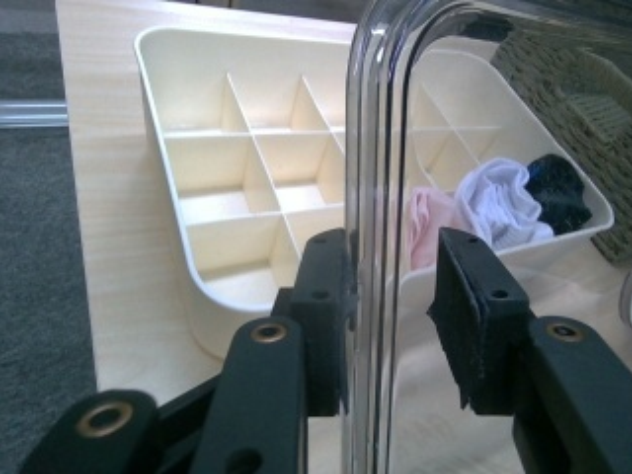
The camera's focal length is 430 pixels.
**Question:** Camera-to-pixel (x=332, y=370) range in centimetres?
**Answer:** Pixel (x=332, y=370) appears at a camera distance of 7.8 cm.

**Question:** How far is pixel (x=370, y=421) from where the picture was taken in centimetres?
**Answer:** Measured from the camera, pixel (x=370, y=421) is 9.5 cm away.

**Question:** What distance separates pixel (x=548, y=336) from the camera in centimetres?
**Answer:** From the look of it, pixel (x=548, y=336) is 6.6 cm from the camera.

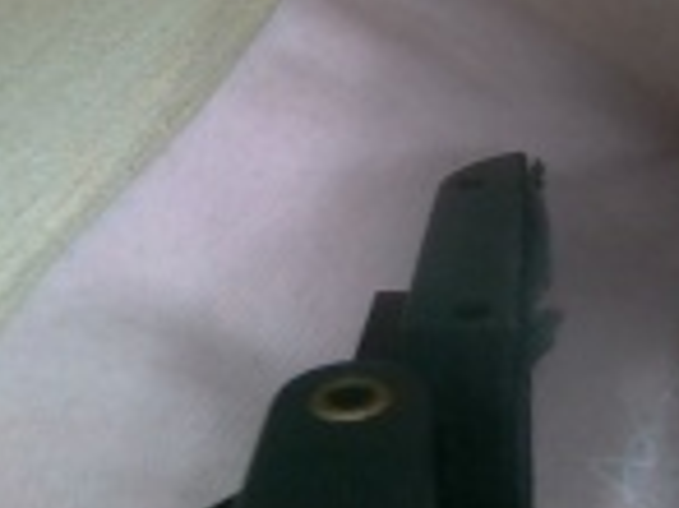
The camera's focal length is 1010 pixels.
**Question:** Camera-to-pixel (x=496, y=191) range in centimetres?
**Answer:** Pixel (x=496, y=191) appears at a camera distance of 8.9 cm.

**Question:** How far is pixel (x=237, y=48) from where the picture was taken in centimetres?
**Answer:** Measured from the camera, pixel (x=237, y=48) is 11.8 cm away.

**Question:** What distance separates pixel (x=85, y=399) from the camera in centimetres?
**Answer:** From the look of it, pixel (x=85, y=399) is 10.2 cm from the camera.

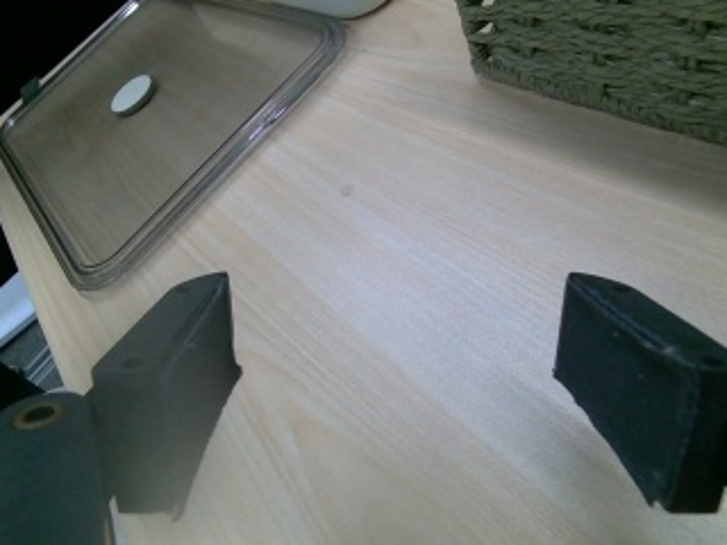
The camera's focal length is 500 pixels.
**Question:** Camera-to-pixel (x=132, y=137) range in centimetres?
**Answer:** Pixel (x=132, y=137) appears at a camera distance of 31.8 cm.

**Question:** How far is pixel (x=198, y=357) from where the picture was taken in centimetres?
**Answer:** Measured from the camera, pixel (x=198, y=357) is 8.0 cm away.

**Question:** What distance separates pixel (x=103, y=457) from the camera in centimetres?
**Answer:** From the look of it, pixel (x=103, y=457) is 6.8 cm from the camera.

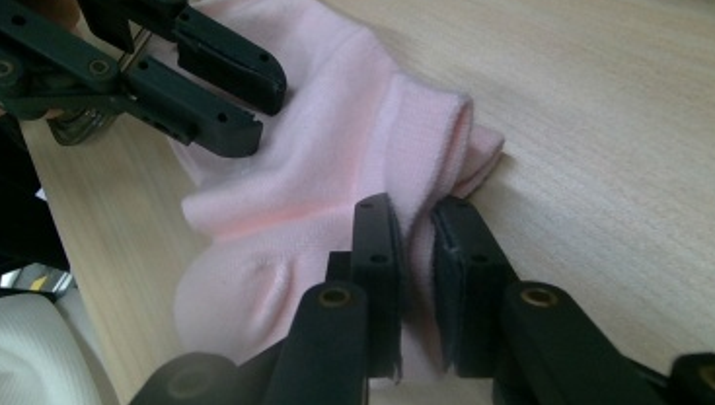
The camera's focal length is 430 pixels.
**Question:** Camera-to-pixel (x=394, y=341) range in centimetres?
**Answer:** Pixel (x=394, y=341) appears at a camera distance of 7.1 cm.

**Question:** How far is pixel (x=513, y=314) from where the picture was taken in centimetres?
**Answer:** Measured from the camera, pixel (x=513, y=314) is 6.2 cm away.

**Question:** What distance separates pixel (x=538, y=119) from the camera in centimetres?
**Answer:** From the look of it, pixel (x=538, y=119) is 10.9 cm from the camera.

